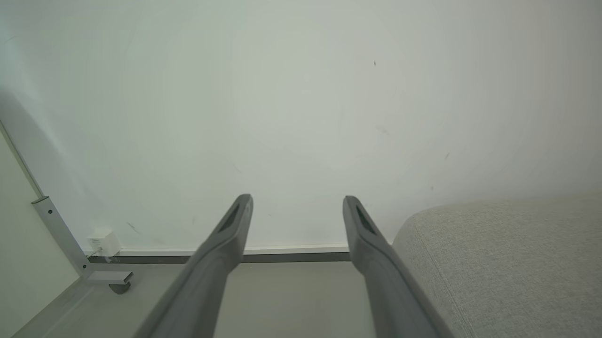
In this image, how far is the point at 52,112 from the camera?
68.5 centimetres

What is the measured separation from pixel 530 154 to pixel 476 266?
498 mm

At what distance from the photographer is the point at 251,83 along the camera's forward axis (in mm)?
577

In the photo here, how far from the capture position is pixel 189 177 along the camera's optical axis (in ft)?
2.368

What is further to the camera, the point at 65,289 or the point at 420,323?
the point at 65,289

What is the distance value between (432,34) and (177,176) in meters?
0.782

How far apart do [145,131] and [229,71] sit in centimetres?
32.6

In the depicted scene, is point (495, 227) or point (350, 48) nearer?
point (495, 227)

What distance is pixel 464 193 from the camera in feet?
2.072

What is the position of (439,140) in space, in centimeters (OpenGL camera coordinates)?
(35.5, 12.1, -58.0)

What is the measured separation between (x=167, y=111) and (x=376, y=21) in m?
0.580

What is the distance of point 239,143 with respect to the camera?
2.138 ft

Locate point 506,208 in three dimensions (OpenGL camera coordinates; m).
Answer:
(0.329, -0.034, -0.355)

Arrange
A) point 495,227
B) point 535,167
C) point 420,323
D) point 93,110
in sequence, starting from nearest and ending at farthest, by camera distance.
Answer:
1. point 420,323
2. point 495,227
3. point 535,167
4. point 93,110

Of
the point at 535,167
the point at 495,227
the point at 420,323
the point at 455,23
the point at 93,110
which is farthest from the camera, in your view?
the point at 93,110

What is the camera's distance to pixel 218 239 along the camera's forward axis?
8.1 cm

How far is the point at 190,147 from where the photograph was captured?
2.218 feet

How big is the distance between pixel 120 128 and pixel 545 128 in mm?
1157

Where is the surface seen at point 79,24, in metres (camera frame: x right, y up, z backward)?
(-0.583, 0.432, -0.561)

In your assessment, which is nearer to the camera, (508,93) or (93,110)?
(508,93)

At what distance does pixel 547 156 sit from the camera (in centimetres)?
55.8

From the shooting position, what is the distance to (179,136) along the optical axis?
666 millimetres

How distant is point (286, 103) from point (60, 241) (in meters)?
0.845
